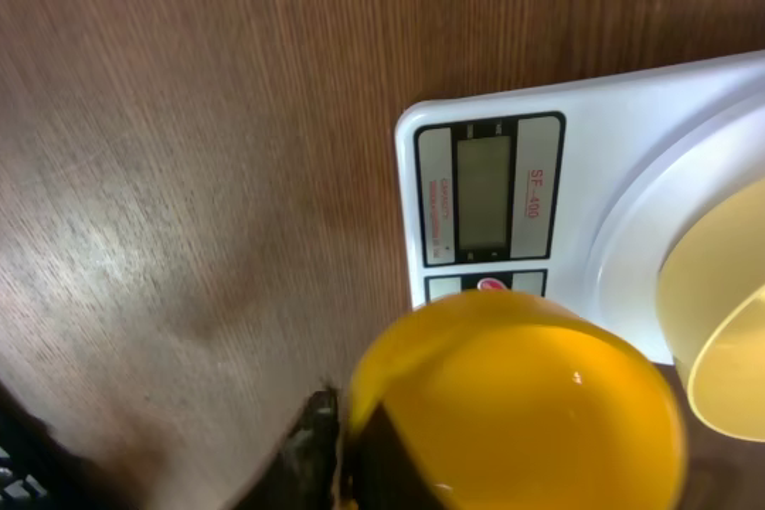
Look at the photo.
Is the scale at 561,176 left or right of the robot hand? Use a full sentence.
With the gripper as reference, the scale at 561,176 sits to the right.
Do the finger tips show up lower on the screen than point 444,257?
Yes.
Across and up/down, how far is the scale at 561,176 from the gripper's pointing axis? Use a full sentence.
To center the scale at 561,176 on the tool axis, the gripper moves 3.3 inches to the right and 0.8 inches up.
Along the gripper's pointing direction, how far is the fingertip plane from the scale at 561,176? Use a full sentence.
The forward distance from the fingertips along the tool axis to the scale at 561,176 is 4.2 inches.
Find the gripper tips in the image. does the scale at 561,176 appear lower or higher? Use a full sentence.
The scale at 561,176 is higher in the image.
